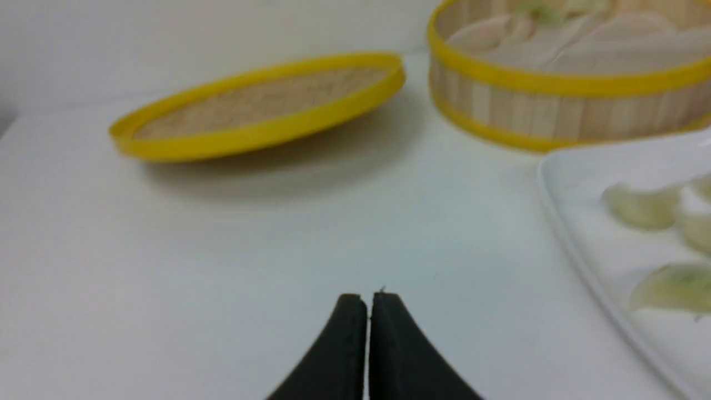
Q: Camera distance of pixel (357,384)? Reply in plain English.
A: The estimated depth of pixel (357,384) from the camera is 8.0 centimeters.
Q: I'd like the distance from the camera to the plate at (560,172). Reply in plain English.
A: The depth of the plate at (560,172) is 36.7 centimeters.
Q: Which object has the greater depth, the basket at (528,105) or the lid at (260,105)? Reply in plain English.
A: Checking the basket at (528,105) against the lid at (260,105), the farther from the camera turns out to be the lid.
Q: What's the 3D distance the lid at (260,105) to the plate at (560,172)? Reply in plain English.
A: As the crow flies, the lid at (260,105) to the plate at (560,172) is 28.8 centimeters.
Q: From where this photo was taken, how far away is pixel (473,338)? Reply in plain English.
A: Seen from the camera, pixel (473,338) lies at a depth of 28.4 centimeters.
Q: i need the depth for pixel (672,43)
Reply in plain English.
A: The distance between the lens and pixel (672,43) is 46.6 centimeters.
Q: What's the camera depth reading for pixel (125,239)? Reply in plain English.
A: The depth of pixel (125,239) is 38.5 centimeters.
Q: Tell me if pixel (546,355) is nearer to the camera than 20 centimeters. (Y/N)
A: N
